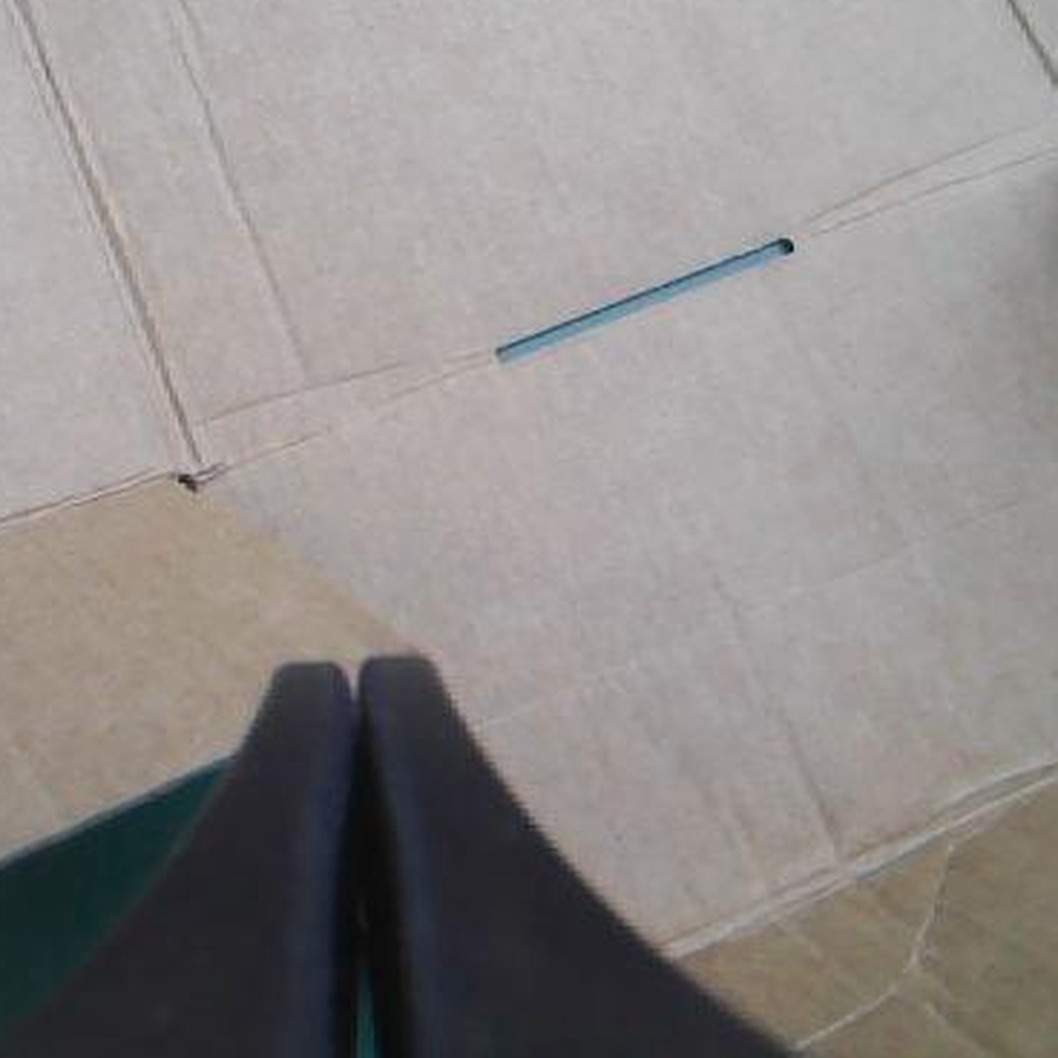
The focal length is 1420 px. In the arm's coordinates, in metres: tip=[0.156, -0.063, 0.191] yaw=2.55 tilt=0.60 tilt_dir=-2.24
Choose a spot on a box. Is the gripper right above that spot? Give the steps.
Box: pixel (297, 291)
Going straight down, the gripper lands at: (313, 747)
Offset right in the image ~ -0.001 m
Offset up in the image ~ 0.080 m
Image right, in the arm's axes = (cos(yaw), sin(yaw)) = (cos(2.55), sin(2.55)) = (-0.830, 0.558)
Image up, in the arm's axes = (-sin(yaw), cos(yaw)) = (-0.558, -0.830)
Move = offset right * image right + offset up * image up = -0.001 * (-0.830, 0.558) + 0.080 * (-0.558, -0.830) = (-0.044, -0.067) m
Goal = tip + move = (0.156, -0.063) + (-0.044, -0.067) = (0.112, -0.130) m
Length of the move = sqrt((-0.044)**2 + (-0.067)**2) = 0.080 m
Lined up (within 0.02 m)? 0.080 >= 0.02, so no
